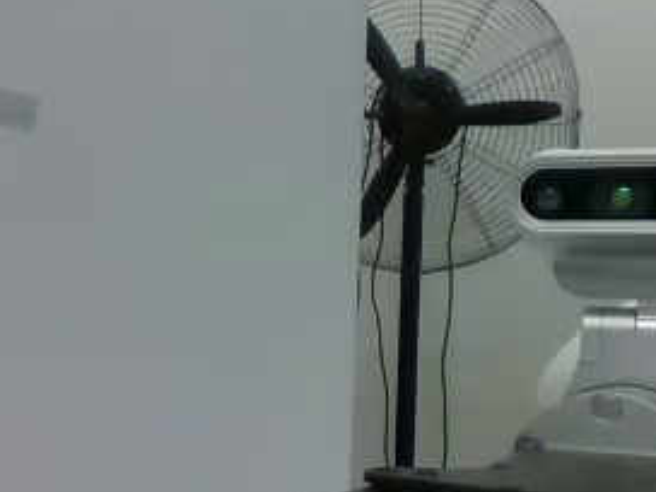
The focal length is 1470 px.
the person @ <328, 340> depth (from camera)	no person visible
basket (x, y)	not in this picture
